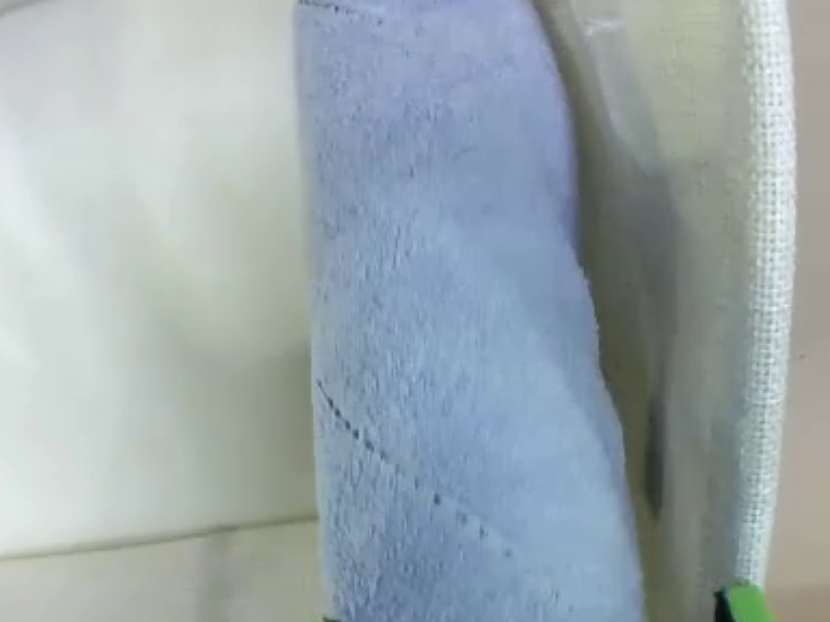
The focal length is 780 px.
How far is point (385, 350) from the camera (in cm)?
14.9
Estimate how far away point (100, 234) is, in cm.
23.4
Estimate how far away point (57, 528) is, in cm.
28.1
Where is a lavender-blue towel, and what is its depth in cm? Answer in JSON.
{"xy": [454, 428], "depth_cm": 14.4}
